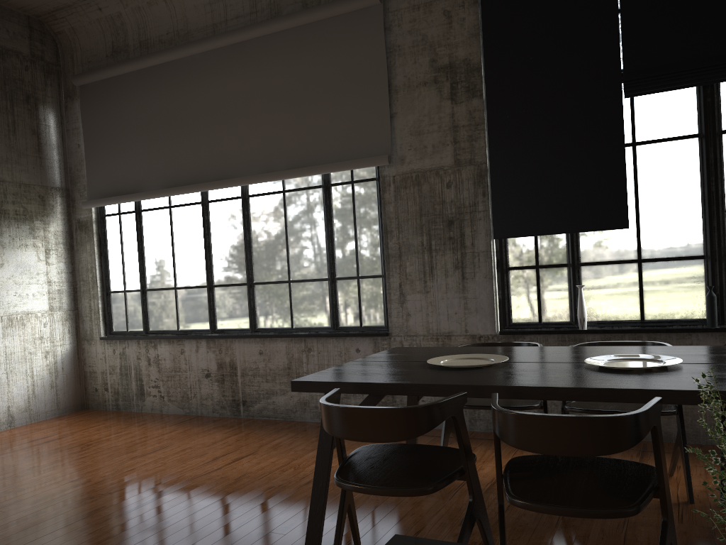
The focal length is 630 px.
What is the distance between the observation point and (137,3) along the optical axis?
25.5 ft

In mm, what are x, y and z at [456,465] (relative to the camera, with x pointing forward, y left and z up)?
(3290, -492, -902)

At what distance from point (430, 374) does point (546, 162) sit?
2.99m

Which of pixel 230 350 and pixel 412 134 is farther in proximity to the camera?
pixel 230 350

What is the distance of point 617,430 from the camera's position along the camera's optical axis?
2.53m

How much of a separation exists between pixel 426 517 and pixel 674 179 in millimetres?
3610

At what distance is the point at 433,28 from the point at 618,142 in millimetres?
2135

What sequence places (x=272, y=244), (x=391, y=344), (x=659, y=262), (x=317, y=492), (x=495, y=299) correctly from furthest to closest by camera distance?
(x=272, y=244) > (x=391, y=344) > (x=495, y=299) > (x=659, y=262) > (x=317, y=492)

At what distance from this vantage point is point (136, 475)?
17.9 feet

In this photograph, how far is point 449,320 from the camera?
249 inches

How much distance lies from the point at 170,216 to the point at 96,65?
2326 mm

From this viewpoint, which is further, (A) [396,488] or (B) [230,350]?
(B) [230,350]

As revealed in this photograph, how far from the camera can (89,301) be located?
8.58m

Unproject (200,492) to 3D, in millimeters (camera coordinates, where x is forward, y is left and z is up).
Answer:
(4913, 1272, -1557)

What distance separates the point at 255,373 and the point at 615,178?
14.5 ft

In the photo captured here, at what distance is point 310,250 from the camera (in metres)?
7.11

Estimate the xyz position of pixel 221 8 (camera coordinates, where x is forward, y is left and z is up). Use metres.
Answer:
(7.36, 1.66, 3.32)

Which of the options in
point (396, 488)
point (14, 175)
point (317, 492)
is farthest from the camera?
point (14, 175)

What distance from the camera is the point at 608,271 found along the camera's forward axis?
573 cm

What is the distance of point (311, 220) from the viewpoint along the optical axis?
7.08m

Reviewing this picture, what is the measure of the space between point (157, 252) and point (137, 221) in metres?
0.51

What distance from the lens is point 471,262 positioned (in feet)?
20.3
